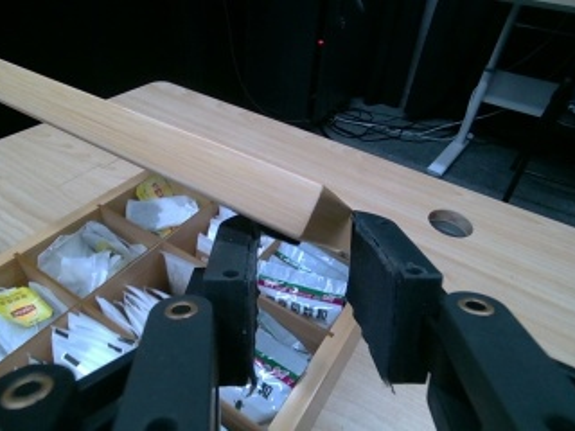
the spot at pixel [236, 69] to the spot at pixel [410, 261] straight line (inches): 73.3
the spot at pixel [300, 397]–the spot at pixel [406, 140] distance (inches): 79.3
the spot at pixel [541, 338] depth estimate (inches): 13.4
the spot at pixel [336, 166] camera depth (inches): 20.7
camera depth of the spot at pixel [410, 261] (inches): 3.0
depth to the spot at pixel [406, 140] (inches): 81.2
viewer distance to the spot at pixel [300, 397] (inches): 8.1
the spot at pixel [565, 358] depth (from camera) (inches): 12.9
